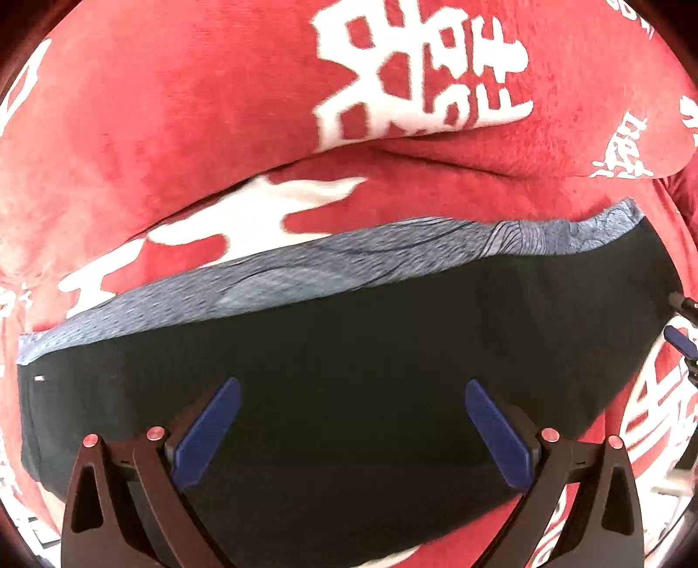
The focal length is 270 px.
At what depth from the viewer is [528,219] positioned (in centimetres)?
19.1

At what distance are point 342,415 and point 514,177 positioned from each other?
0.741ft

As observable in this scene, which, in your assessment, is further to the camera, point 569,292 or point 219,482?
point 569,292

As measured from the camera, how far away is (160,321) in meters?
0.148

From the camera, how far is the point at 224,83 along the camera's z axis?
92 millimetres

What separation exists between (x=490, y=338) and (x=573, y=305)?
0.354 ft

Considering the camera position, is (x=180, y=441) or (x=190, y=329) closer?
(x=180, y=441)

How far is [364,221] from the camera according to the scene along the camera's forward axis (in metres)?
0.169

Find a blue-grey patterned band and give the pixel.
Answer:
[306,271]

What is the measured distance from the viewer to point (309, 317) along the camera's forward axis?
0.151m

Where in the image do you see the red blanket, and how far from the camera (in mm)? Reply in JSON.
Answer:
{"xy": [175, 131], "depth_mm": 102}

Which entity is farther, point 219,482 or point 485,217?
point 485,217

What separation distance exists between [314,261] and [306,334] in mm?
43

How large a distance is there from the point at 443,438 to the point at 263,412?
104mm

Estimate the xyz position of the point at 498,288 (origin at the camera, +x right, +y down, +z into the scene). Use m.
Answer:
(0.102, -0.006, 0.166)

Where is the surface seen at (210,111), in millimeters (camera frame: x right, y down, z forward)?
(-73, -96, 101)

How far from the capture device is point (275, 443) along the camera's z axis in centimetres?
13.1

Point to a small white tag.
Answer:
[39,378]

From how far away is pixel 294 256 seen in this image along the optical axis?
6.27 inches

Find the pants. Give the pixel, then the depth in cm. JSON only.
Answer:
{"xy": [349, 372], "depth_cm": 14.4}

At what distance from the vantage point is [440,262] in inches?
6.53
